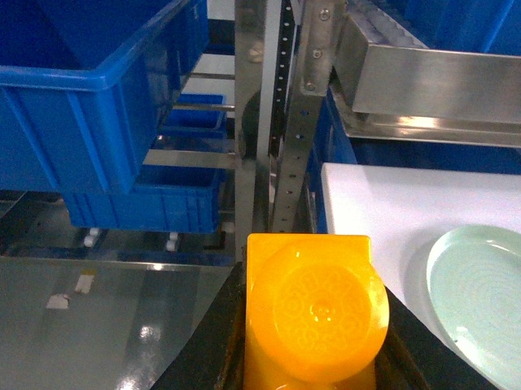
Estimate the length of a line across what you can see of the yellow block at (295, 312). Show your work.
Physical span ≈ 3.1 cm
Opposite edges: (246, 311), (388, 314)
Span in the image = √((388 - 246)² + (314 - 311)²) = 142 px
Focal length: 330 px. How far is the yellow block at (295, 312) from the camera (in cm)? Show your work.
Distance from the camera = focal length · physical span / span in the image = 330 · 3.1 / 142 = 7.2 cm
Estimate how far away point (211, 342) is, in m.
0.068
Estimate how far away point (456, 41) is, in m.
0.323
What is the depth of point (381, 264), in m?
0.367
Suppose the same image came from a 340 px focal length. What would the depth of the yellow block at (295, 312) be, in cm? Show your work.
Distance from the camera = focal length · physical span / span in the image = 340 · 3.1 / 142 = 7.4 cm
